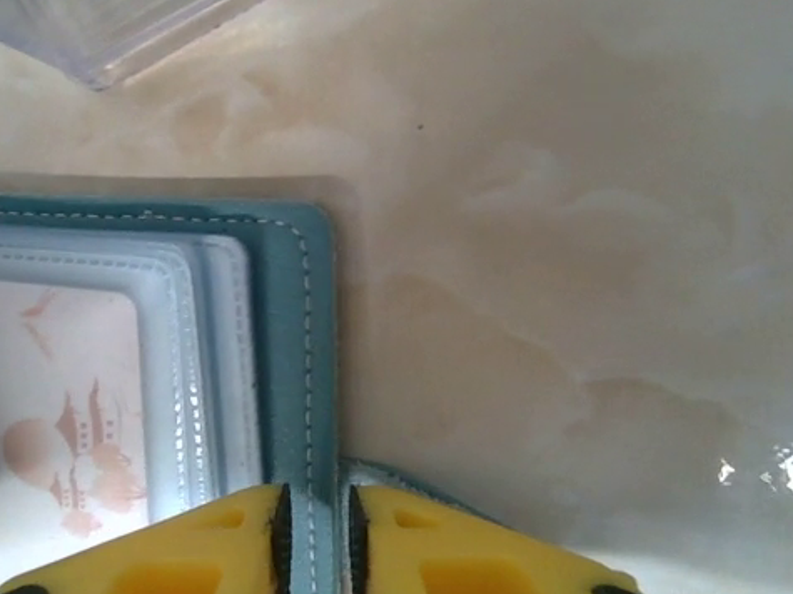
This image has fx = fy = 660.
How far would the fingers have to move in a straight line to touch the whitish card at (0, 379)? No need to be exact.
5cm

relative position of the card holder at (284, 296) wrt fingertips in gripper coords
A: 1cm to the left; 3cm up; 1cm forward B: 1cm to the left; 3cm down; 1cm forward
A

